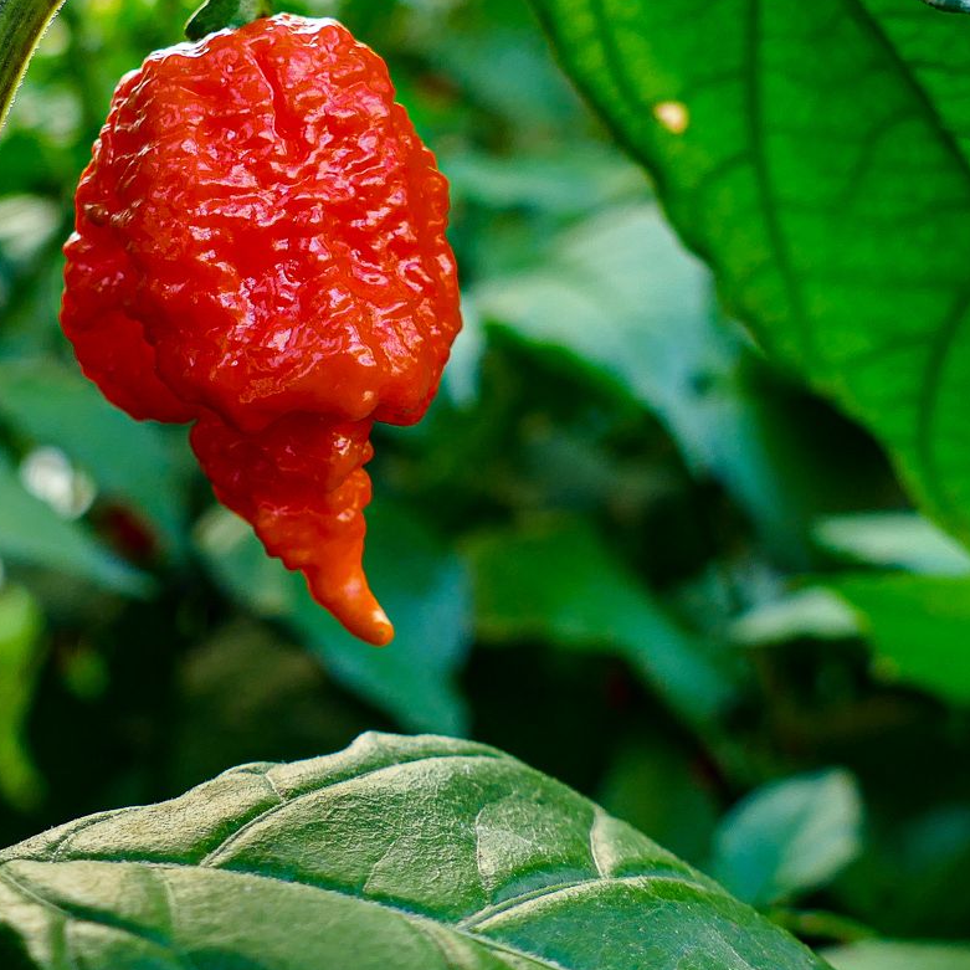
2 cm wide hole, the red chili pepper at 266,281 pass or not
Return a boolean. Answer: False
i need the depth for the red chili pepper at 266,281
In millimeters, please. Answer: 186 mm.
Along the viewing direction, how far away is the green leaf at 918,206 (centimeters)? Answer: 22 cm.
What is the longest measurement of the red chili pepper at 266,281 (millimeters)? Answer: 55 mm.
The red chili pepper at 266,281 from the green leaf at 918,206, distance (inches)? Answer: 3 in.
